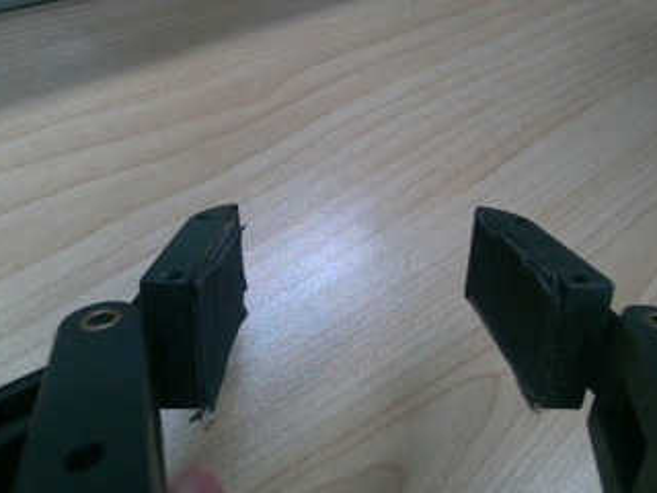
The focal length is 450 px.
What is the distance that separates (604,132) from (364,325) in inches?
5.76

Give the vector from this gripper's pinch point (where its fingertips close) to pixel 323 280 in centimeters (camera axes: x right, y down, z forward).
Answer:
(-1.1, 0.8, 2.2)

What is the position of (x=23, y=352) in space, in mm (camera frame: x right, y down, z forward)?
(-75, 26, 109)

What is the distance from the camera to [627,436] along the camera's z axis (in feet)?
0.22

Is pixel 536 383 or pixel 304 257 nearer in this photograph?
pixel 536 383

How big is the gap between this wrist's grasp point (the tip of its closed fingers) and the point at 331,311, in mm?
26

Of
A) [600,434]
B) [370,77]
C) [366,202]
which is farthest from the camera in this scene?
[370,77]

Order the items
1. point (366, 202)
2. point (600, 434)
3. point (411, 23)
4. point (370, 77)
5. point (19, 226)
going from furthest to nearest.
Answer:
point (411, 23), point (370, 77), point (366, 202), point (19, 226), point (600, 434)

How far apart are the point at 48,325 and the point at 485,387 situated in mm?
119

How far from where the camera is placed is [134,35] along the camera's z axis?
0.543 feet

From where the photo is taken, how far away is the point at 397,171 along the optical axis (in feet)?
0.52

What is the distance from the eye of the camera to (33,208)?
12.7cm

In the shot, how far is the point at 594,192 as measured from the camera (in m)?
0.17

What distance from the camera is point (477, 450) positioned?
0.388 feet

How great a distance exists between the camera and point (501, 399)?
12.6cm

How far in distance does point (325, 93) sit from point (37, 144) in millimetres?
99

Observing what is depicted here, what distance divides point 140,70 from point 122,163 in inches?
1.64

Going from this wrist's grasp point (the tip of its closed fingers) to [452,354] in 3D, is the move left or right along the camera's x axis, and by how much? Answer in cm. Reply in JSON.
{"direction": "right", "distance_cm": 2.6}

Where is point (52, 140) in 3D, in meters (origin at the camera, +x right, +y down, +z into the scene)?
(-0.086, -0.033, 0.138)

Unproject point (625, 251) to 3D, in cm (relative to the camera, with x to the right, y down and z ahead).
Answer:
(10.9, 0.2, 16.2)

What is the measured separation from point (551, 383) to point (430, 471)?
0.164ft

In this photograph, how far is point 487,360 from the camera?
13.1cm

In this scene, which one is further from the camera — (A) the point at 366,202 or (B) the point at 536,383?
(A) the point at 366,202

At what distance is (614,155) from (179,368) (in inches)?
7.61

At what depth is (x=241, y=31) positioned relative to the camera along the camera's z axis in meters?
0.18

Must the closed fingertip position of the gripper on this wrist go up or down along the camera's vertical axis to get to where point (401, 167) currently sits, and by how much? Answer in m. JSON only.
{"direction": "up", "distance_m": 0.030}
